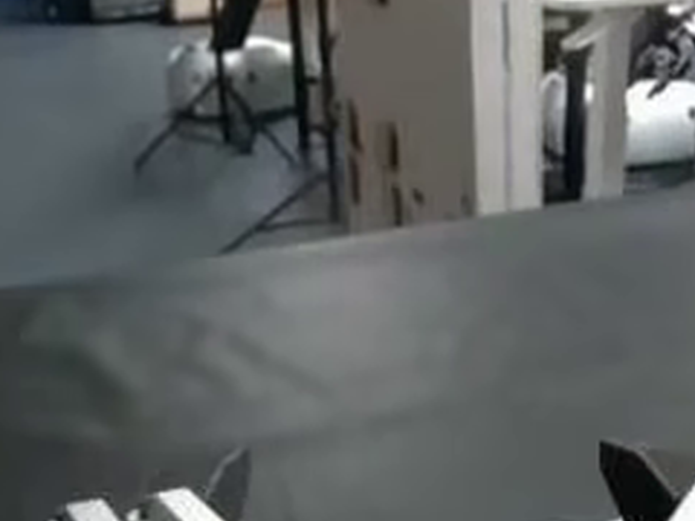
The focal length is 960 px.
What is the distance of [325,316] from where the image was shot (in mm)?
524

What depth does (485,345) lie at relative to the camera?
48.6 cm

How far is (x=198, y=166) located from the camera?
10.915 feet

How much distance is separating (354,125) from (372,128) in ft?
0.372

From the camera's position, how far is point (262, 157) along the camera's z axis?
339.0cm

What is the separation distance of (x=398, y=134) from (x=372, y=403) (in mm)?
1294

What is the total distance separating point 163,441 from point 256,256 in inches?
7.62

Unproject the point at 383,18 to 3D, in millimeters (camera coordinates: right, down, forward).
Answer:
(65, -420, 1646)

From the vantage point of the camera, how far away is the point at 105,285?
0.572 m

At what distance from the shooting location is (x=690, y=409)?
1.394ft

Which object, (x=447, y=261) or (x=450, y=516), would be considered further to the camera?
(x=447, y=261)

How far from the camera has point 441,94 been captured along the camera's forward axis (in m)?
1.471

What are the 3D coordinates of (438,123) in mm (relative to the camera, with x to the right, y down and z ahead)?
(147, -219, 1510)

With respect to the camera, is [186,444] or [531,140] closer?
[186,444]

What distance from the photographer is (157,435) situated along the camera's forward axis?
43.1 centimetres

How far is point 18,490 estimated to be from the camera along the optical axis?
1.315ft

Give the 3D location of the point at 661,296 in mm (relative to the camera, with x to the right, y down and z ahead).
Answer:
(175, 20, 521)

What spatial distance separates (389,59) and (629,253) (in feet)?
3.745

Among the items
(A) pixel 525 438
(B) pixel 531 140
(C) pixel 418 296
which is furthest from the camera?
(B) pixel 531 140

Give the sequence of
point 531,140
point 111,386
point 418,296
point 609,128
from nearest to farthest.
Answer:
point 111,386
point 418,296
point 531,140
point 609,128

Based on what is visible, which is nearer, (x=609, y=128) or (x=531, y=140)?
(x=531, y=140)

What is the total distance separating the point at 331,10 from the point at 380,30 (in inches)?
19.25

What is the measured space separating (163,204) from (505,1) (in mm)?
1886
